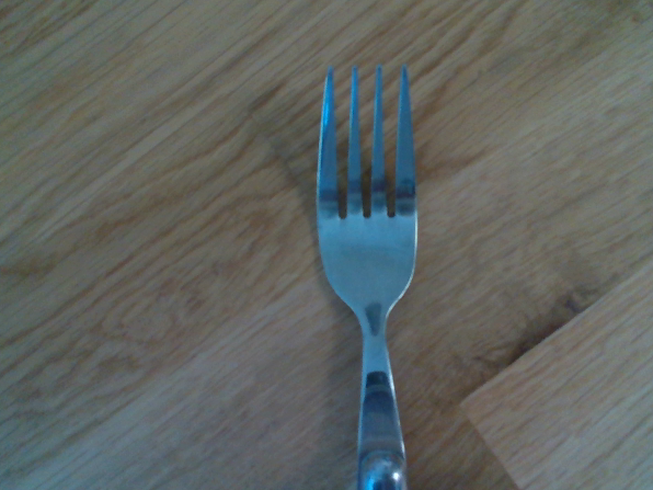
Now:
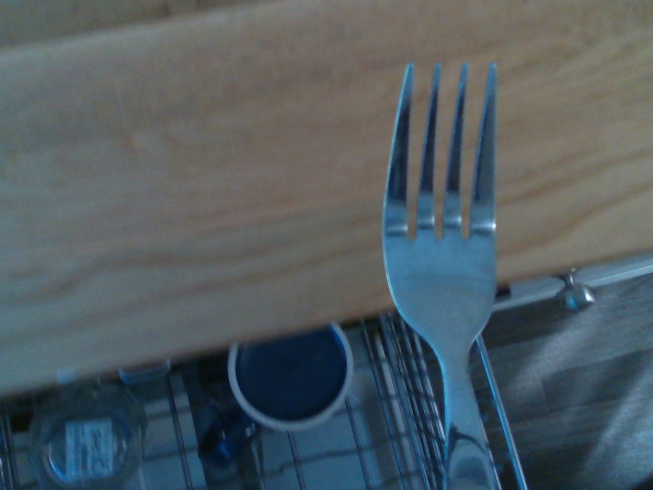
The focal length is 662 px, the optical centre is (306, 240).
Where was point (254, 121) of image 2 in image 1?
out of view
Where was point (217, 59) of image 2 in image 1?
out of view
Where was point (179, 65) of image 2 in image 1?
out of view
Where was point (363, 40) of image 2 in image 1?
out of view
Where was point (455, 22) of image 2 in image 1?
out of view
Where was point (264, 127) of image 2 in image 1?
out of view
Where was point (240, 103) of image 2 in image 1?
out of view
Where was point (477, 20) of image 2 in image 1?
out of view
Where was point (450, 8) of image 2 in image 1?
out of view
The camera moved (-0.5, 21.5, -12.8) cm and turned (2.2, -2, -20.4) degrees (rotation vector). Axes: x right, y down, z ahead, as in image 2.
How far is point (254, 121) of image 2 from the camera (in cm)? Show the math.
In image 1: out of view, so can't triangulate
Depth ≈ 27.6 cm
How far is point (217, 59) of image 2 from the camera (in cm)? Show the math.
In image 1: out of view, so can't triangulate
Depth ≈ 28.1 cm
